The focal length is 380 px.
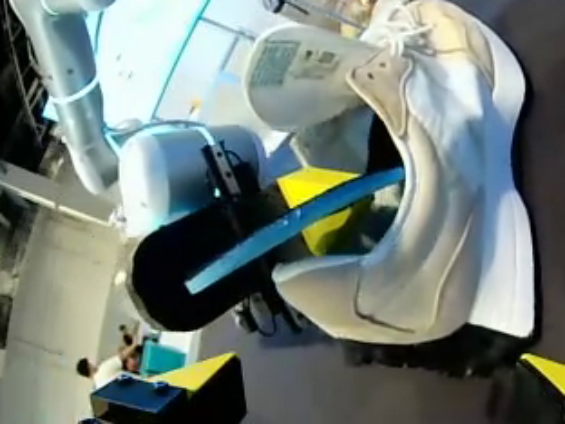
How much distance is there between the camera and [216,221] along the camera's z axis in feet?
0.84

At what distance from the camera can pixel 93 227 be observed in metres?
6.25

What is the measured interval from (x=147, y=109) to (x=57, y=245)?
5357 mm

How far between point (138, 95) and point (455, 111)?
205.6cm

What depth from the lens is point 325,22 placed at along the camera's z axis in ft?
9.02

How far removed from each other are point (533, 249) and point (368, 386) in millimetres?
166

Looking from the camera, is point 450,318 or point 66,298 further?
point 66,298

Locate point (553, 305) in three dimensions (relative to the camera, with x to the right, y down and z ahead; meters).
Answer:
(0.128, 0.046, 0.147)

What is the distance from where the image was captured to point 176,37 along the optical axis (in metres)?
1.92

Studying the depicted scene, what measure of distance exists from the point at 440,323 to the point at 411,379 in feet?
0.31

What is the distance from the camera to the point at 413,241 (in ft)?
0.50

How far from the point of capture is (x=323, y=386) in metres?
0.33

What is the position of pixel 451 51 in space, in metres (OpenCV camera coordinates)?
(0.099, -0.100, 0.203)

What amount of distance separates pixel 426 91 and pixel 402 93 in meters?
0.02

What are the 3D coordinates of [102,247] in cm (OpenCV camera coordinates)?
(-323.1, 58.8, 623.6)

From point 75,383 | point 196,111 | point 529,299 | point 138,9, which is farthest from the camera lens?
point 75,383

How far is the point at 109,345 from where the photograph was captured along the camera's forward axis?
5.53 metres

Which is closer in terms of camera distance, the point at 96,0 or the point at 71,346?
the point at 96,0

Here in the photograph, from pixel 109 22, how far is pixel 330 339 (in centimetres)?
213.3

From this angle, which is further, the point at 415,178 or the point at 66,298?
the point at 66,298

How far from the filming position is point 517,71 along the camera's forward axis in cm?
19.5

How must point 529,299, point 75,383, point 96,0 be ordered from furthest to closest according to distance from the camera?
1. point 75,383
2. point 96,0
3. point 529,299

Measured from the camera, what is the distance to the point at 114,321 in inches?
221.50
